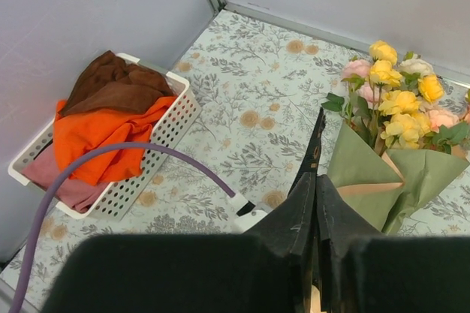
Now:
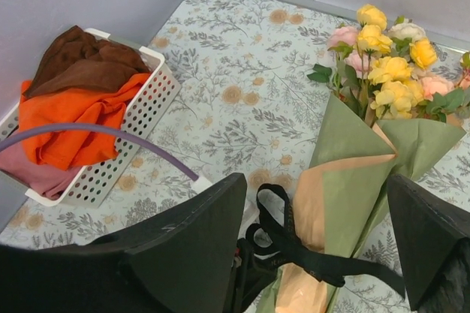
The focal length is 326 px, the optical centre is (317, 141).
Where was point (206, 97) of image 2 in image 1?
[225, 120]
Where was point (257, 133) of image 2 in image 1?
[272, 157]
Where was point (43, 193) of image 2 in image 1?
[72, 206]
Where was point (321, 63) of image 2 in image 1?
[334, 92]
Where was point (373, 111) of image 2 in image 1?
[383, 141]
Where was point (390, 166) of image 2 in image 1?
[397, 193]
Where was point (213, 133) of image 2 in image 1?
[230, 155]
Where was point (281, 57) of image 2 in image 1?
[297, 85]
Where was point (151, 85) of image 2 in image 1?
[175, 108]
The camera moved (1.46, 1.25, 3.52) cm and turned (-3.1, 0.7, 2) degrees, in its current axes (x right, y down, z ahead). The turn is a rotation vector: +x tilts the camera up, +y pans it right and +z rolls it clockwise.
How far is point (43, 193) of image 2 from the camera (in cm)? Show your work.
Same point in image 1: (72, 206)
Lens distortion: too large to triangulate
Depth by eye ≈ 47.5 cm
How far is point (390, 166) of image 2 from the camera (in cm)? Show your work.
Same point in image 1: (397, 193)
Lens distortion: small
Corrected for the turn = (397, 193) rotated by (3.1, -0.7, -2) degrees = (394, 172)
Shift in y = 172 − 166 = 6 px, too small to triangulate
Depth by eye ≈ 45.8 cm
